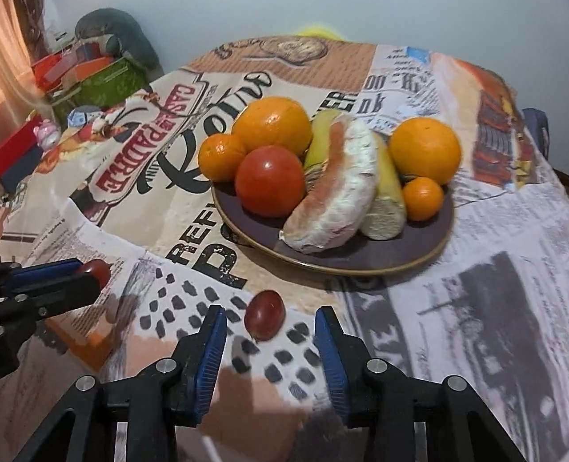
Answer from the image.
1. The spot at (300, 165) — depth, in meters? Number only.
0.177
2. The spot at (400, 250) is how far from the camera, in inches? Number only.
6.5
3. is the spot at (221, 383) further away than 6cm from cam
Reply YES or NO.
YES
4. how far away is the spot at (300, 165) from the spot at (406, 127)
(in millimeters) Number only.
100
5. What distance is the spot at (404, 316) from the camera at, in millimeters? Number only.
145
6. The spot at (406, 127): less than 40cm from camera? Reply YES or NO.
YES
